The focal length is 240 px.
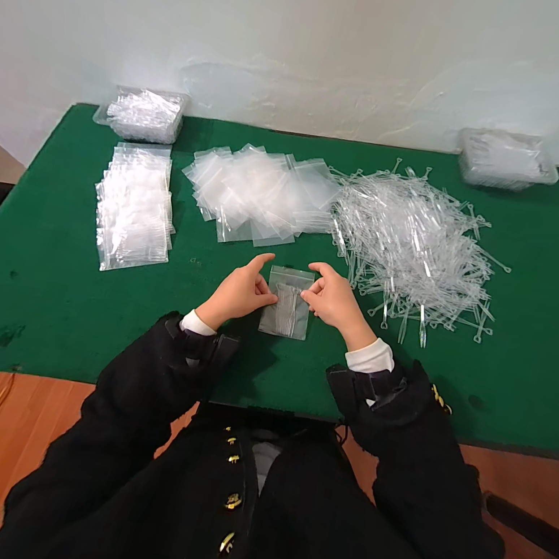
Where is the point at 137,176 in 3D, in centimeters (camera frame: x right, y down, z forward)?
(-29.4, -21.3, 50.0)

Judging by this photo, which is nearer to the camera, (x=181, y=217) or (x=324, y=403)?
(x=324, y=403)

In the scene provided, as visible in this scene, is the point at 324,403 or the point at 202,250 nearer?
the point at 324,403

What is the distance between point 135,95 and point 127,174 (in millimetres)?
200

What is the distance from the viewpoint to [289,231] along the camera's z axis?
18.95 inches

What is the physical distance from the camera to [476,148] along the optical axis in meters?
0.519

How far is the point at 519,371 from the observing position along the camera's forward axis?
0.450 metres

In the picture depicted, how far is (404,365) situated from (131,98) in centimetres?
75.5

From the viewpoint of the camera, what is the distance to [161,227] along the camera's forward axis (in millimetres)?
461

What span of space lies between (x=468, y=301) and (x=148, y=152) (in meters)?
0.719

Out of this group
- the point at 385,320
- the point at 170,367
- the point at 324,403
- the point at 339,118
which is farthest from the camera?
the point at 339,118

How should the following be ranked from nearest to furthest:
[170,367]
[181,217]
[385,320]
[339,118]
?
1. [170,367]
2. [385,320]
3. [181,217]
4. [339,118]

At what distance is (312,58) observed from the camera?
473 mm

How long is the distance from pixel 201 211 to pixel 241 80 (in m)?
0.296

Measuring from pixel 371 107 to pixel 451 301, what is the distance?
1.446ft

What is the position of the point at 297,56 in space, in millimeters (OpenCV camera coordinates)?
(36, -434, 472)

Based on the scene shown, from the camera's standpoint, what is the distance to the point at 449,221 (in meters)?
0.480

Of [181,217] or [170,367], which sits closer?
[170,367]

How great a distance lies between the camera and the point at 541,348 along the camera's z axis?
438mm

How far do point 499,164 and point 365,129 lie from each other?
0.283m

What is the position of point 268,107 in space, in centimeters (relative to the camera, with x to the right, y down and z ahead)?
(-2.4, -39.3, 55.3)

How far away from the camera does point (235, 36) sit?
1.484 feet

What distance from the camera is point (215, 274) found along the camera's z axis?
0.450 m
